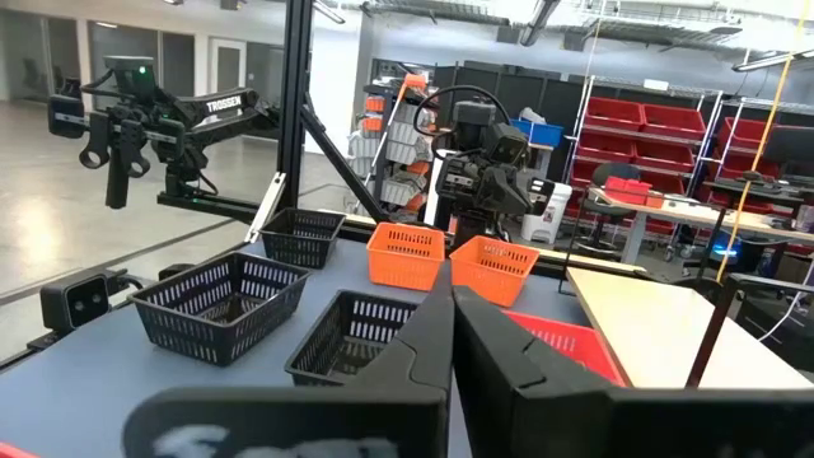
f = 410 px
Pushing the orange basket located at (x=391, y=261) to the black basket located at (x=213, y=328) moves it, in depth from the camera, closer
In order to be centred horizontally, the black basket located at (x=213, y=328) would have to be shifted to the right.
compared to the black basket located at (x=213, y=328), the orange basket located at (x=391, y=261) is more to the right in this shot.
